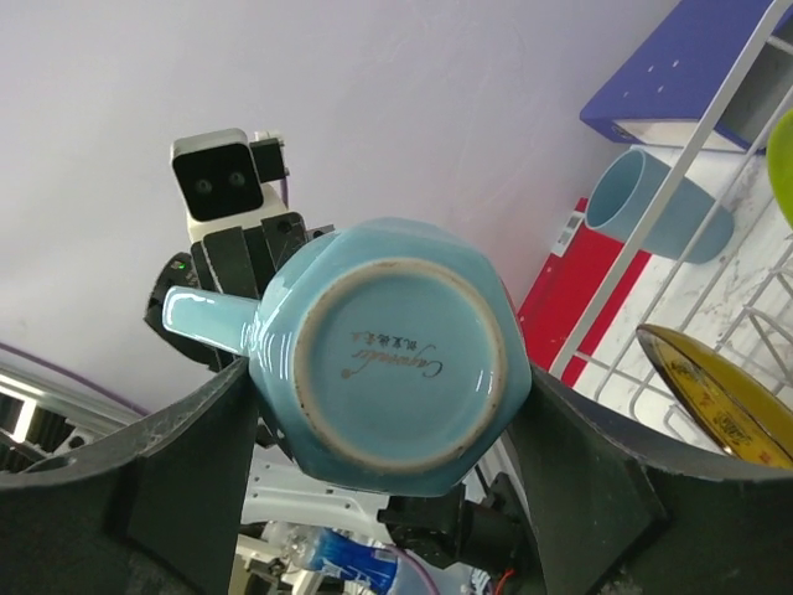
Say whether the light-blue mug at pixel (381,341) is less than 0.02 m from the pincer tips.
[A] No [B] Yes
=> A
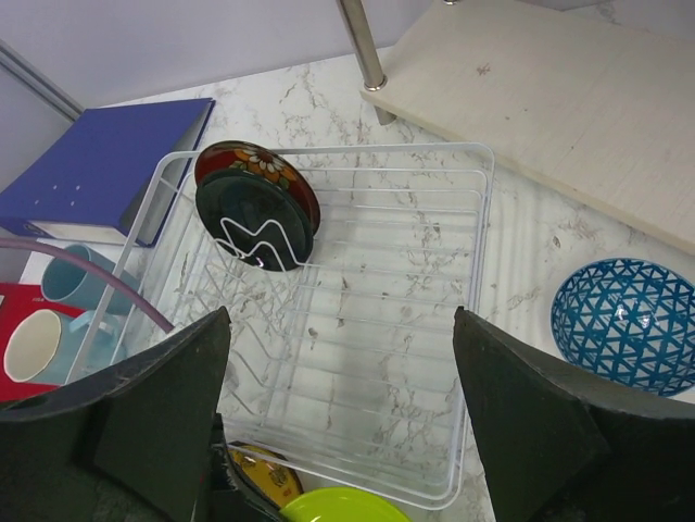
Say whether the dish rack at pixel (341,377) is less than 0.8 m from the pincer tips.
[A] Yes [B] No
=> A
